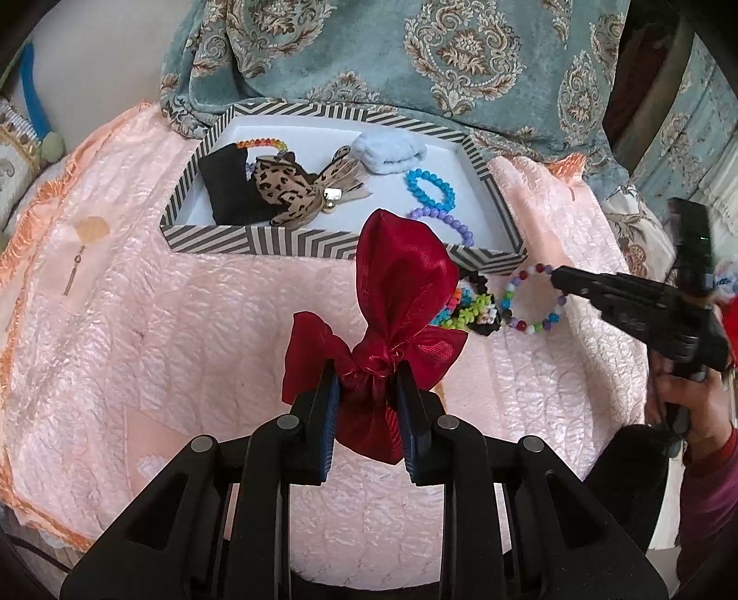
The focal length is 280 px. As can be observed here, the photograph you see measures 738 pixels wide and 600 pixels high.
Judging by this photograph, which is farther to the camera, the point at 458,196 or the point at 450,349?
the point at 458,196

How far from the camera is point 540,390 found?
207 millimetres

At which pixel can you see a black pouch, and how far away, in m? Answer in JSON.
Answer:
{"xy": [226, 185], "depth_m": 0.206}

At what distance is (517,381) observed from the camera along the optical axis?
20.8cm

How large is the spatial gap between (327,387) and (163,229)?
192mm

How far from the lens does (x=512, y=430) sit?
18.5 centimetres

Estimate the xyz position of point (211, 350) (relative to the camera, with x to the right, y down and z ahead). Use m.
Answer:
(-0.106, 0.033, 0.174)

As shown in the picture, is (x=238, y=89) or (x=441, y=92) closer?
(x=238, y=89)

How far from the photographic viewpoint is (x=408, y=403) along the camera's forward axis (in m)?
0.086

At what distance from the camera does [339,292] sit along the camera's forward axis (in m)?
0.219

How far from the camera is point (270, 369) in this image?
17.8 centimetres

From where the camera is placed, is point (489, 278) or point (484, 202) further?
point (484, 202)

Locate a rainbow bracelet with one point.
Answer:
[263,143]

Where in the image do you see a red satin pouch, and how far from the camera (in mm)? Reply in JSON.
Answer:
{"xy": [399, 296], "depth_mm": 103}

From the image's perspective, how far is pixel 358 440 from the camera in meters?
0.108

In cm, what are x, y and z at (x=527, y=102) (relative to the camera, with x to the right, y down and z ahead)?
(28.7, -35.5, 35.1)

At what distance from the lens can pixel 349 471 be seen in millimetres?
156

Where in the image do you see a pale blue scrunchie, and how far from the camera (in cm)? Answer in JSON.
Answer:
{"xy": [390, 150], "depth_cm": 28.3}

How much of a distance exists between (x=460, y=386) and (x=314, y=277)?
5.54 inches

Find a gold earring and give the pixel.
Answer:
[76, 270]

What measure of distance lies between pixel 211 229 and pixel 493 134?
0.467 meters

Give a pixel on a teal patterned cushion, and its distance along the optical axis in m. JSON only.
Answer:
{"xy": [415, 60], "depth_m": 0.309}

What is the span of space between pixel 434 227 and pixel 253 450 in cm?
26.0
